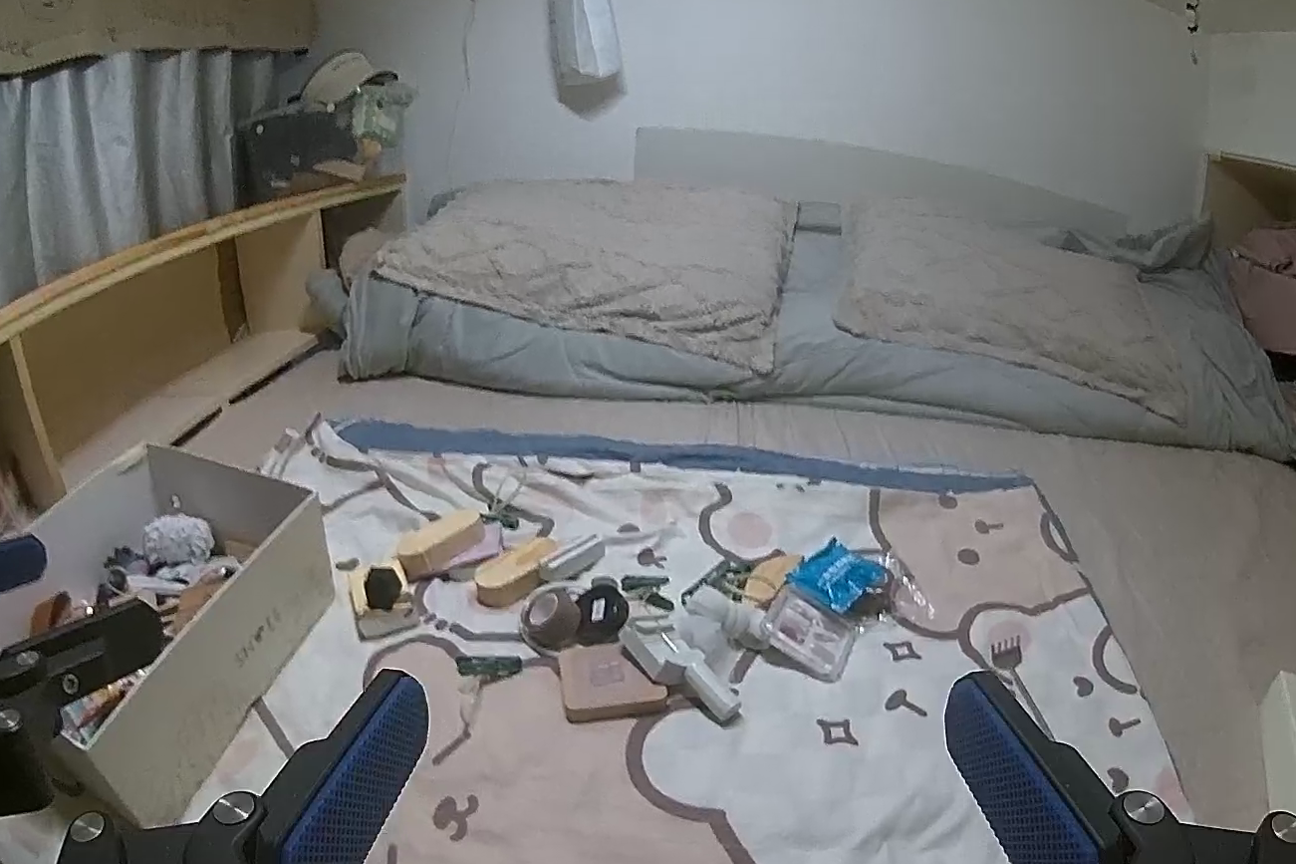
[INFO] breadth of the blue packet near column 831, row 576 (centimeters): 6
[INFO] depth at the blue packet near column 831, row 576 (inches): 20
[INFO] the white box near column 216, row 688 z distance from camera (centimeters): 33
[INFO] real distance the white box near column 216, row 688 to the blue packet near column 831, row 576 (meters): 0.50
